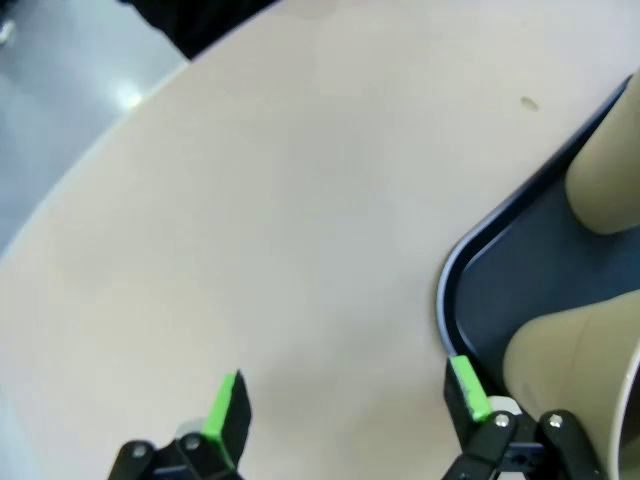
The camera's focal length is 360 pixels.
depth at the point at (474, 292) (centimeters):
22.3
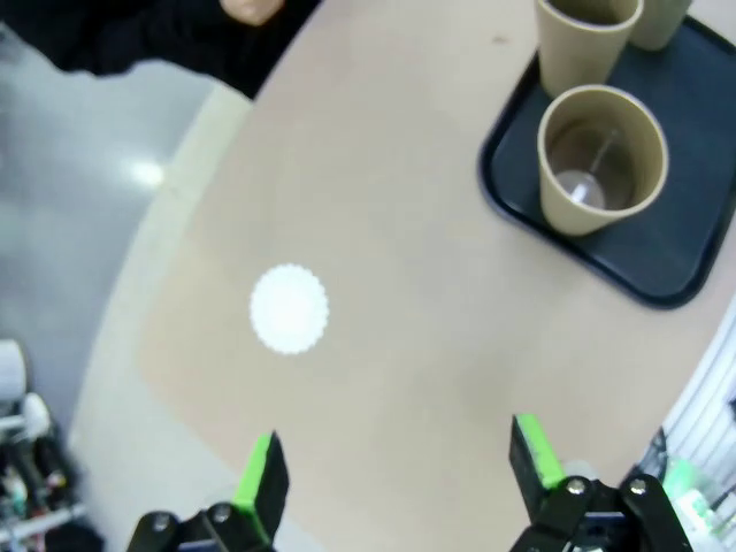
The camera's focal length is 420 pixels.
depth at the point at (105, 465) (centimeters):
178.9
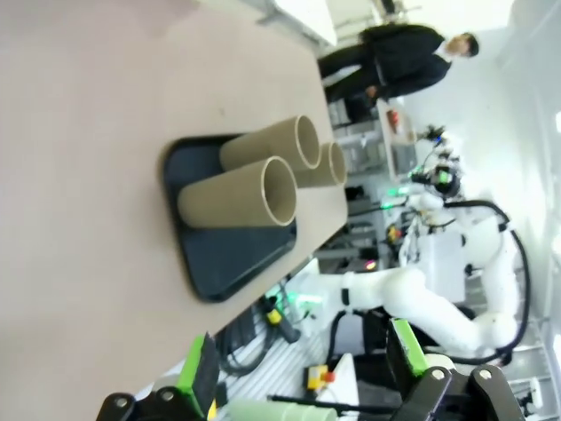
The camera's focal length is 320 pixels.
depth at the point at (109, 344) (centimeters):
32.8
